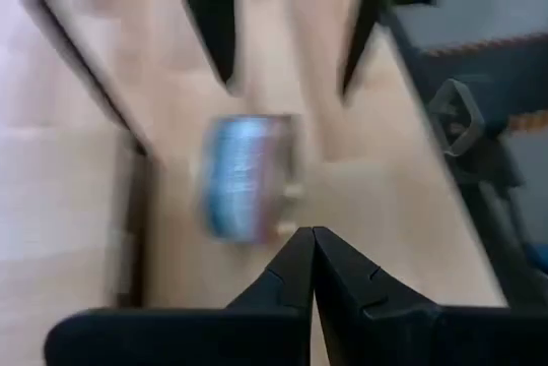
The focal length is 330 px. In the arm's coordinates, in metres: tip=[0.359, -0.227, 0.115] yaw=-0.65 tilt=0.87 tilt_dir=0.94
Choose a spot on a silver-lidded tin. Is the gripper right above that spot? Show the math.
Silver-lidded tin: pixel (250, 162)
Spot straight below the gripper: (304, 306)
Offset right in the image ~ -0.030 m
Offset up in the image ~ 0.058 m
Image right, in the arm's axes = (cos(yaw), sin(yaw)) = (cos(-0.65), sin(-0.65)) = (0.796, -0.605)
Image up, in the arm's axes = (-sin(yaw), cos(yaw)) = (0.605, 0.796)
Move = offset right * image right + offset up * image up = -0.030 * (0.796, -0.605) + 0.058 * (0.605, 0.796) = (0.011, 0.064) m
Target = tip + move = (0.359, -0.227) + (0.011, 0.064) = (0.370, -0.163) m
Length of the move = sqrt(0.011**2 + 0.064**2) = 0.065 m
Lined up (within 0.02 m)? 0.065 >= 0.02, so no
